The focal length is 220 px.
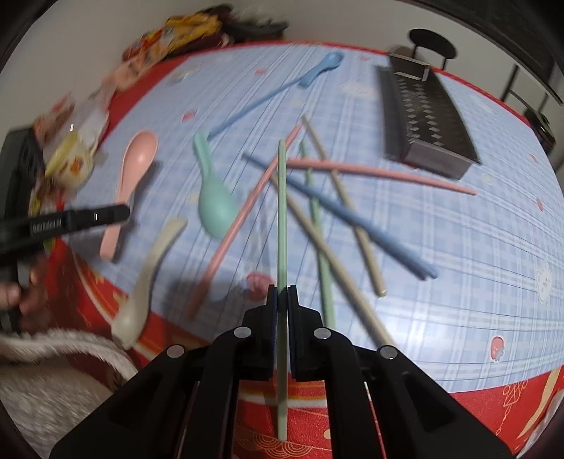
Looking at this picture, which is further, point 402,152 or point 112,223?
point 402,152

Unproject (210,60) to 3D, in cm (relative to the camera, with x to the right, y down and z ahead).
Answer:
(-18.0, -44.6, 40.1)

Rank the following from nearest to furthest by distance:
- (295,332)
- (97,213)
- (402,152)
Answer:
(295,332) → (97,213) → (402,152)

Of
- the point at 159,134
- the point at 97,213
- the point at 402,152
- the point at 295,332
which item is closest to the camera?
the point at 295,332

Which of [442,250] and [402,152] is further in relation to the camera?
[402,152]

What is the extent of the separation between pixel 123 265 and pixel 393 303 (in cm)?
27.4

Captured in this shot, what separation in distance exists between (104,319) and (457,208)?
41.1 cm

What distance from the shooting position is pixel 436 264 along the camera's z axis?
0.517ft

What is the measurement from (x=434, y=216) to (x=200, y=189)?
23.9 cm

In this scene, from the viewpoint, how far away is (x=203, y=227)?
0.201 metres

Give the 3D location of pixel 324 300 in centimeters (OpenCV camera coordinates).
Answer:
(3.4, 5.0, 16.0)

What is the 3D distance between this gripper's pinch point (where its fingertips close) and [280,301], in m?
0.008

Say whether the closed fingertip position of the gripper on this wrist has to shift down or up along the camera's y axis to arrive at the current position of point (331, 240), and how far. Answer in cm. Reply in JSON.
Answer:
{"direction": "up", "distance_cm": 3.2}

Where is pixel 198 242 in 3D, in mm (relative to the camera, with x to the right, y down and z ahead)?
(-78, 7, 196)

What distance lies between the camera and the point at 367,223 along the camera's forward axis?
17.4 cm

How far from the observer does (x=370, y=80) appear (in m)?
0.280

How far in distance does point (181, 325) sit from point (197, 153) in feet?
0.631

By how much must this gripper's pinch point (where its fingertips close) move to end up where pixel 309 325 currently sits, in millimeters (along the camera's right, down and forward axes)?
(11, 3, -41)

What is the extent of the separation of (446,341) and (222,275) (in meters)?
0.207

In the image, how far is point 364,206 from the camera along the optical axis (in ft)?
0.620

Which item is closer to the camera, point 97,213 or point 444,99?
point 97,213

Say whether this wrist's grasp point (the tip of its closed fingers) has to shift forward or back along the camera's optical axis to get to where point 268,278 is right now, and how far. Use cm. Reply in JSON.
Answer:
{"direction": "forward", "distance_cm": 4.5}

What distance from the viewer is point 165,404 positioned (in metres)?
0.040

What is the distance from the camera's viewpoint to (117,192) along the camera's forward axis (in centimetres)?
17.5

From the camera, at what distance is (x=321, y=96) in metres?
0.265

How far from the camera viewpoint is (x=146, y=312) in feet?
0.539

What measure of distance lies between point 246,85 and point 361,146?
0.759 feet
